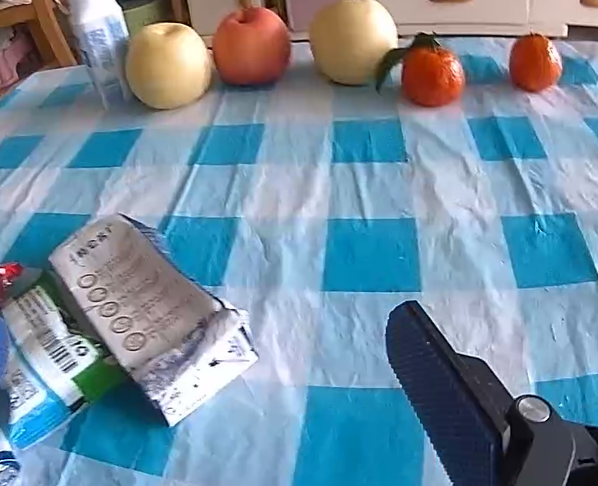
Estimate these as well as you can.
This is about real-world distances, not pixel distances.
Distance from the spot at pixel (556, 160) to the spot at pixel (139, 133)? Reply in plain English.
Answer:
Estimated: 35.0 cm.
What is the direct line distance between the spot at pixel (150, 158) and the spot at pixel (326, 32)? Reply in plain English.
Answer:
~18.9 cm
the depth at the spot at pixel (386, 288)? Reply in plain English.
Answer:
The camera is 25.6 cm from the spot at pixel (386, 288).
From the camera's point of view, which is nearer: the spot at pixel (152, 436) or the spot at pixel (139, 133)? Reply in plain English.
Answer:
It's the spot at pixel (152, 436).
Give the depth of the spot at pixel (150, 158) relative to the camera. Reply in plain English.
Answer:
About 36.3 cm from the camera.
Please report the distance between the lens and the spot at pixel (556, 160). Reply in plain English.
Answer:
About 31.3 cm.
